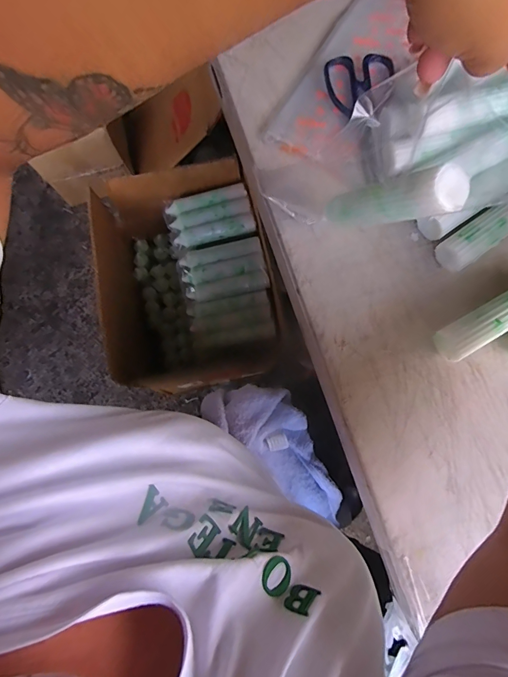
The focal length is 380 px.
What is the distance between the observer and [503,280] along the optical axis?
0.401m

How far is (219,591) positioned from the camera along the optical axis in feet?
0.642

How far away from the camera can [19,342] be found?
1.155 metres

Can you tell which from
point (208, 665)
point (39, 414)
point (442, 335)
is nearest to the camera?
point (208, 665)

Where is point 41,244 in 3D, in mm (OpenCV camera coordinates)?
(-669, -295, 1193)

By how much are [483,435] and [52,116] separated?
0.416 metres

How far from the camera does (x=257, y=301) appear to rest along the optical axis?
2.303 ft

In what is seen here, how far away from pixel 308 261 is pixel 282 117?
0.178 m

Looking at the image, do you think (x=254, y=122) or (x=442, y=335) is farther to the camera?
(x=254, y=122)

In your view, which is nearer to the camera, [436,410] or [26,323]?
[436,410]

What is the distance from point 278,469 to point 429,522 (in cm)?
18.6

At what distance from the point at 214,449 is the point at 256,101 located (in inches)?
15.63

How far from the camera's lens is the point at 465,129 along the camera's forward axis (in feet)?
1.266

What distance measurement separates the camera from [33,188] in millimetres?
1230

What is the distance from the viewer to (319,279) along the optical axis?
1.322 feet

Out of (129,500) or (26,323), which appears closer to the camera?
(129,500)

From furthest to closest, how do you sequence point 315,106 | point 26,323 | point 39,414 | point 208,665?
point 26,323 → point 315,106 → point 39,414 → point 208,665

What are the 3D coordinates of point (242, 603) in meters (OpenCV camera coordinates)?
(-0.006, 0.142, 0.203)

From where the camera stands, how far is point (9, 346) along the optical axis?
45.34 inches

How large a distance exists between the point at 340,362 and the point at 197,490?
0.633ft

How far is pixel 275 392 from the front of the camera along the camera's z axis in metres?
0.499

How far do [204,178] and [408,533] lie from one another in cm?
64.6

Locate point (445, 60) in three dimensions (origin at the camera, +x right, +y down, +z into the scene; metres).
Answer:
(0.089, -0.129, 0.176)
